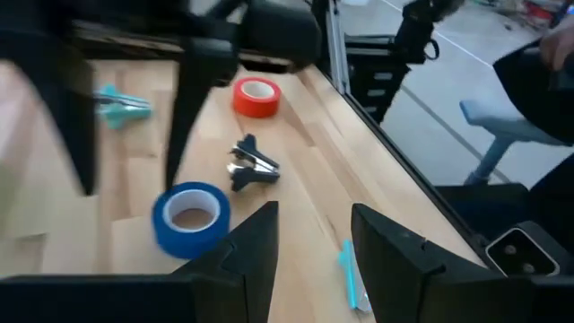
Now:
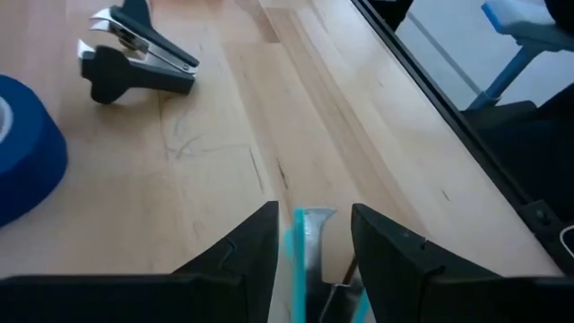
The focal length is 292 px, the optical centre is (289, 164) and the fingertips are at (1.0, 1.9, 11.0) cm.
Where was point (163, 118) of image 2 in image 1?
[266, 197]
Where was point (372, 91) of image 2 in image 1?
[375, 173]
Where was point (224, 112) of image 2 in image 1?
[296, 192]
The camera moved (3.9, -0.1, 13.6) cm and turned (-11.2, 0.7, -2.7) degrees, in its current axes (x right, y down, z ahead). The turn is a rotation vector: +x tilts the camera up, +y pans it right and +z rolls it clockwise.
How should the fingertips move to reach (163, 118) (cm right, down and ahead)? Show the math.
Same point in image 1: (266, 197)
Lens distortion: small
Without the rotation = (266, 197) rotated by (11.2, -0.7, 2.7) degrees = (262, 139)
Parallax in x = 262 - 163 = 99 px
Pixels from centre = 262 - 289 = -27 px
Depth = (focal length * move right - pixels from centre * move ahead) / parallax = (292 * 3.9 - (-27) * 13.6) / 99 = (1138.8 - (-367.2)) / 99 = 1506 / 99 = 15.2 cm
Right of the camera = (x - centre x) * depth / focal length = (163 - 289) * 15.2 / 292 = -6.6 cm
Down from the camera = (y - centre y) * depth / focal length = (118 - 164) * 15.2 / 292 = -2.4 cm
From the fingertips = (right, down, depth) - fingertips = (-6.6, -2.4, 15.2) - (1.0, 1.9, 11.0) = (-7.6, -4.3, 4.2) cm
Between the fingers? no
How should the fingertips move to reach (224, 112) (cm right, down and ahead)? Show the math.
Same point in image 1: (296, 192)
Lens distortion: small
Without the rotation = (296, 192) rotated by (11.2, -0.7, 2.7) degrees = (292, 135)
Parallax in x = 292 - 224 = 68 px
Pixels from centre = 292 - 289 = 3 px
Depth = (focal length * move right - pixels from centre * move ahead) / parallax = (292 * 3.9 - 3 * 13.6) / 68 = (1138.8 - 40.8) / 68 = 1098 / 68 = 16.1 cm
Right of the camera = (x - centre x) * depth / focal length = (224 - 289) * 16.1 / 292 = -3.6 cm
Down from the camera = (y - centre y) * depth / focal length = (112 - 164) * 16.1 / 292 = -2.9 cm
From the fingertips = (right, down, depth) - fingertips = (-3.6, -2.9, 16.1) - (1.0, 1.9, 11.0) = (-4.6, -4.8, 5.1) cm
Between the fingers? no
